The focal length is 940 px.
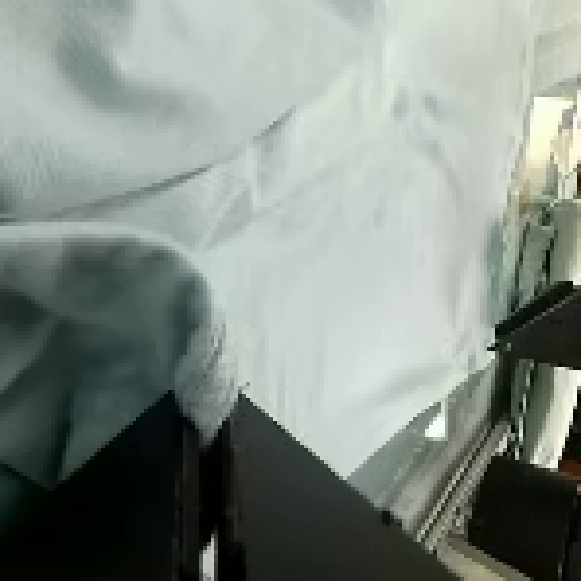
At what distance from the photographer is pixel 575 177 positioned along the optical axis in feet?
3.083

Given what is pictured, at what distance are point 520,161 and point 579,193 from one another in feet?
0.942

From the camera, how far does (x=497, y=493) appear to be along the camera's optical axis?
74.0cm

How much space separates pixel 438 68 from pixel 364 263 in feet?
0.398

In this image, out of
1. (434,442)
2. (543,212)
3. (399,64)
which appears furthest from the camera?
(543,212)

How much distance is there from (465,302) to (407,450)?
110mm

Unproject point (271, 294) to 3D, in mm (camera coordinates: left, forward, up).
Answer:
(7, 349, -1)

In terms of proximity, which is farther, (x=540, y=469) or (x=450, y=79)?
(x=540, y=469)

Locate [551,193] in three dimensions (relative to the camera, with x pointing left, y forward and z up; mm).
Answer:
(-230, 847, 86)

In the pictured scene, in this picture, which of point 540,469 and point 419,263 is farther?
point 540,469

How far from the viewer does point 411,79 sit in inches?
17.87

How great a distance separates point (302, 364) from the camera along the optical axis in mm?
390

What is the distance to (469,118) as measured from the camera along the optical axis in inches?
22.02

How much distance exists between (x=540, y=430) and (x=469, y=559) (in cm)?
15.5

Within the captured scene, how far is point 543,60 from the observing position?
28.18 inches

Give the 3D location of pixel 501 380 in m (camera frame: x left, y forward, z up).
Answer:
(-0.170, 0.778, -0.073)

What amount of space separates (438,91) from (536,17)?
21.3cm

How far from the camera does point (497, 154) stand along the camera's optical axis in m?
0.636

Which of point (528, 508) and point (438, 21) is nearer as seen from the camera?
point (438, 21)

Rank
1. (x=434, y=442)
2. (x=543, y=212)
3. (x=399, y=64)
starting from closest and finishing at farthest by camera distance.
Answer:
(x=399, y=64) → (x=434, y=442) → (x=543, y=212)

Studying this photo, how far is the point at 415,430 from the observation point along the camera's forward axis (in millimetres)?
580

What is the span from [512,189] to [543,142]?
9.5cm

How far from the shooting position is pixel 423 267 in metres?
0.523
